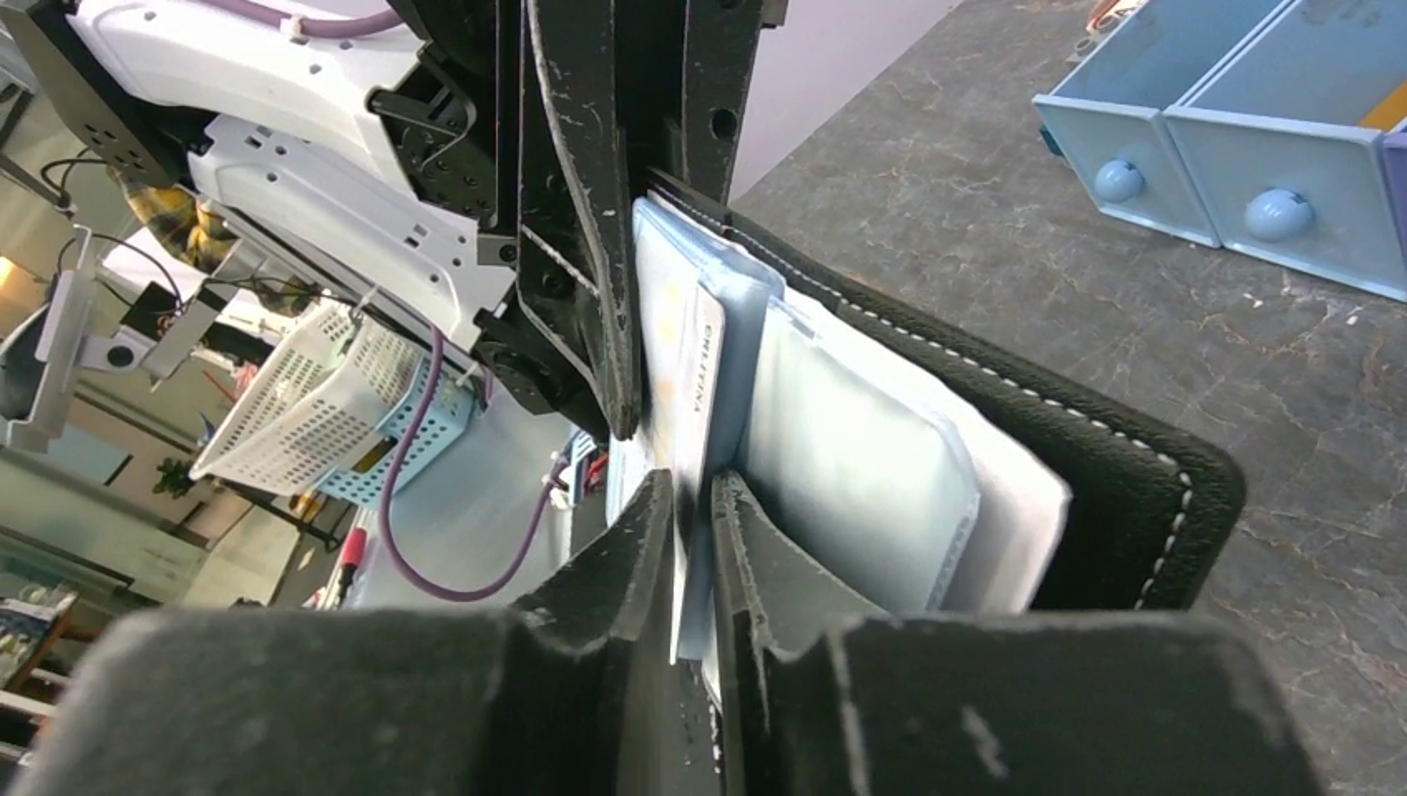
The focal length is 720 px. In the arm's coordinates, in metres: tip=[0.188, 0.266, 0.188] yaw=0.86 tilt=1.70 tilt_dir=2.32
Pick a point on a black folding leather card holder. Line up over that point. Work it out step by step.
Black folding leather card holder: at (1095, 465)
Spot straight below the gripper: (1039, 756)
Gap right in the image ≈ 0.069 m
Gap up in the image ≈ -0.048 m (measured in the arm's xy plane; from this camera angle, the point appears above the landing spot)
Image right, in the arm's axes = (cos(yaw), sin(yaw)) = (cos(0.86), sin(0.86)) = (0.652, 0.758)
Image up, in the arm's axes = (-sin(yaw), cos(yaw)) = (-0.758, 0.652)
Move = gap right × image right + gap up × image up = 0.069 × (0.652, 0.758) + (-0.048) × (-0.758, 0.652) = (0.081, 0.021) m
Goal = tip + move = (0.188, 0.266) + (0.081, 0.021) = (0.269, 0.287) m
Length of the move = √(0.081² + 0.021²) = 0.084 m
Lined up to begin with (within 0.02 m)? 0.084 ≥ 0.02, so no
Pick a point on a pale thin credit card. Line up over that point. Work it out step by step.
Pale thin credit card: at (696, 390)
Spot straight below the gripper: (1039, 756)
Gap right in the image ≈ 0.016 m (measured in the arm's xy plane; from this camera angle, the point appears left of the landing spot)
Gap up in the image ≈ 0.002 m
Image right, in the arm's axes = (cos(yaw), sin(yaw)) = (cos(0.86), sin(0.86)) = (0.652, 0.758)
Image up, in the arm's axes = (-sin(yaw), cos(yaw)) = (-0.758, 0.652)
Move = gap right × image right + gap up × image up = 0.016 × (0.652, 0.758) + 0.002 × (-0.758, 0.652) = (0.009, 0.013) m
Goal = tip + move = (0.188, 0.266) + (0.009, 0.013) = (0.197, 0.279) m
Length of the move = √(0.009² + 0.013²) = 0.016 m
Lined up to begin with (within 0.02 m)? 0.016 < 0.02, so yes
